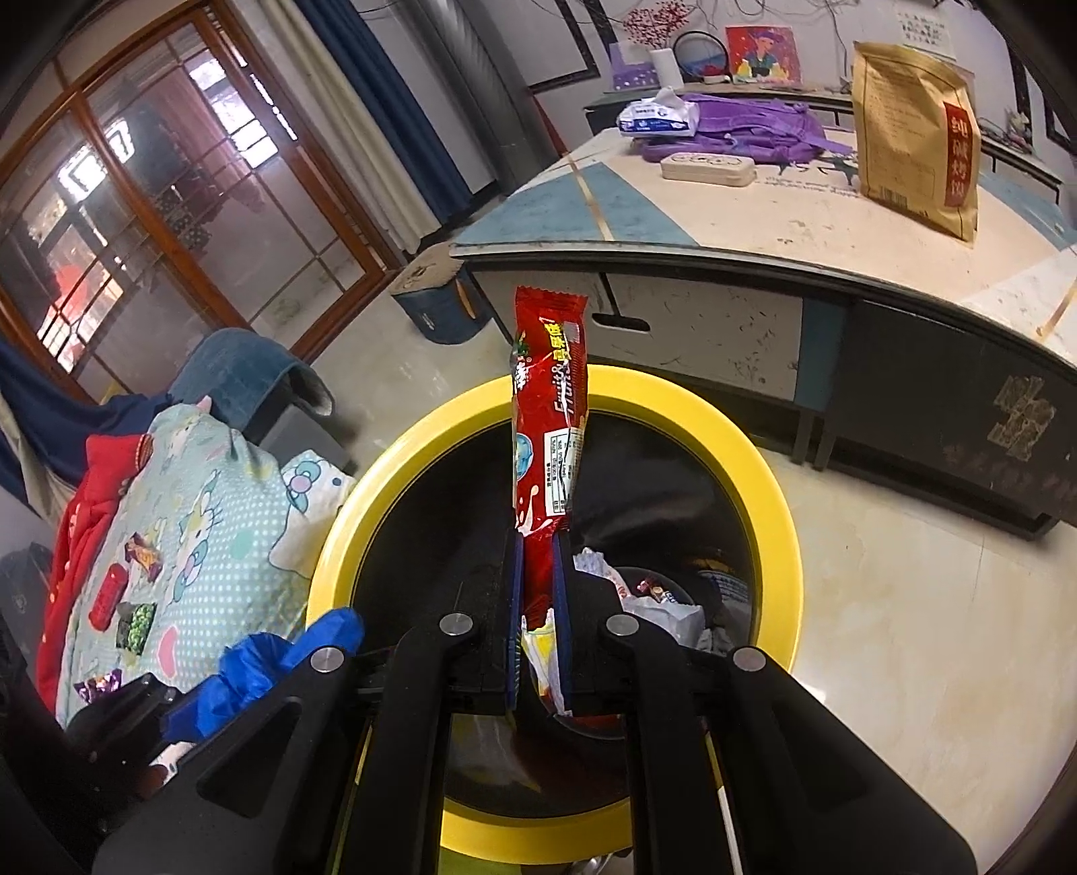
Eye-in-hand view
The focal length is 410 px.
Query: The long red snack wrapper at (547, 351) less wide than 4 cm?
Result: yes
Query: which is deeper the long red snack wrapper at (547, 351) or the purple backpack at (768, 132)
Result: the purple backpack
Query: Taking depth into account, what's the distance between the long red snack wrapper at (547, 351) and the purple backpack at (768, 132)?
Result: roughly 30 in
